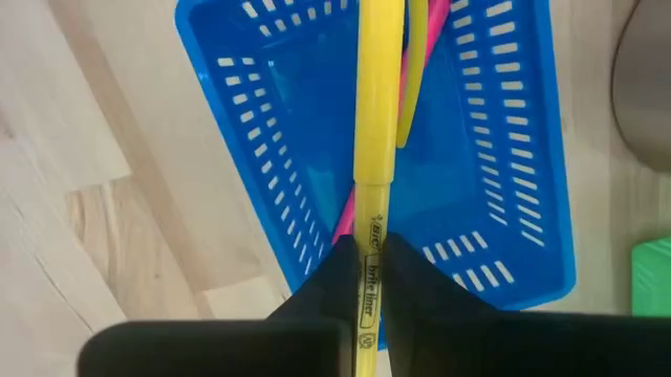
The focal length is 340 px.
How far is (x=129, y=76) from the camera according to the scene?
0.163 metres

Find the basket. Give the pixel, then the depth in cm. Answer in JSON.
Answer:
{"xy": [446, 126], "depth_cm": 17.3}

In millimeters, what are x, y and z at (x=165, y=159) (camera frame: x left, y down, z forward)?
(87, -16, 176)

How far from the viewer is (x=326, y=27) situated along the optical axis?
0.155 m

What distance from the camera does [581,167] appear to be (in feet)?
0.612

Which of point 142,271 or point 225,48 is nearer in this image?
point 225,48

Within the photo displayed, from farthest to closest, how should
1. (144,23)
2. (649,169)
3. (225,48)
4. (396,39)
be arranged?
(649,169), (144,23), (225,48), (396,39)

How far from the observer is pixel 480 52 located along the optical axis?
5.54 inches

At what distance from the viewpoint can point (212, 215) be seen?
0.188 meters

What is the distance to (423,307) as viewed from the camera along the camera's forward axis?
6.4cm

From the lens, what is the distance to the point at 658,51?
148mm

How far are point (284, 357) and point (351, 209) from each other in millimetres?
143

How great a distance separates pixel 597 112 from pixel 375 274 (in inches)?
6.40

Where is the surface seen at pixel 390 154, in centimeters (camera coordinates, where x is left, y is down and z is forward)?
(-1.6, -1.0, 9.5)

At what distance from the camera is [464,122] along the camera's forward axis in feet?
0.560

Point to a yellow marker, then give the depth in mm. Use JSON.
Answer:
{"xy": [373, 125], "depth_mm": 91}

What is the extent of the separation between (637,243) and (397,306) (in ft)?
0.696

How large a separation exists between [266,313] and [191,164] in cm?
10.1
